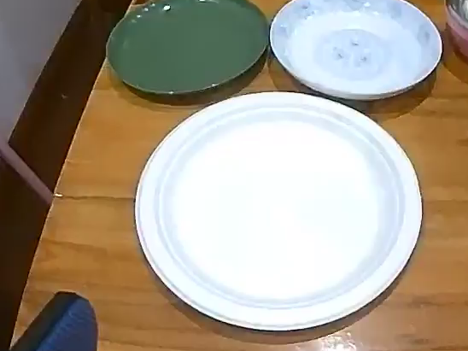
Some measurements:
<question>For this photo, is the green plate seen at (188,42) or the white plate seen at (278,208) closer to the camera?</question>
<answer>the white plate</answer>
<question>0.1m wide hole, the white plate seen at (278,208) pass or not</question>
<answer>no</answer>
